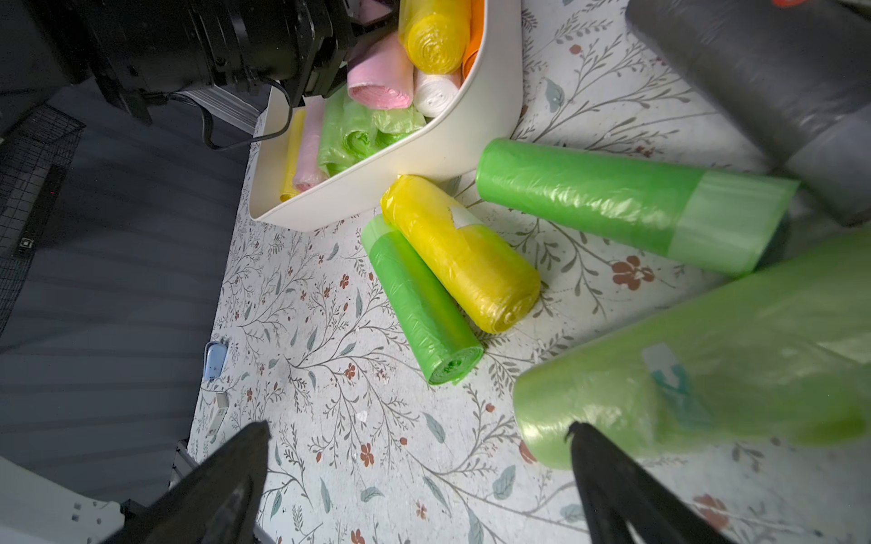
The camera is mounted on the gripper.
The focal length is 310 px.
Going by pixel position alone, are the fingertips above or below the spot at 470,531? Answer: above
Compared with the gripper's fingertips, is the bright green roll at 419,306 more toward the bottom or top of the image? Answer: top
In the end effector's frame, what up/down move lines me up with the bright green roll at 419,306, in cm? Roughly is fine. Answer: 3 cm down
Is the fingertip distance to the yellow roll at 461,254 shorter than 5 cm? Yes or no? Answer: no
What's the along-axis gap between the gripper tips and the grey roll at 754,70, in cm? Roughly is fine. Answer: about 9 cm
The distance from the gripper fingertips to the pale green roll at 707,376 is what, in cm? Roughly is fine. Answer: about 11 cm
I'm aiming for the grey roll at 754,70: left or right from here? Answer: right
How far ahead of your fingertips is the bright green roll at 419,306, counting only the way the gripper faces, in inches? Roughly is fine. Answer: about 5 in
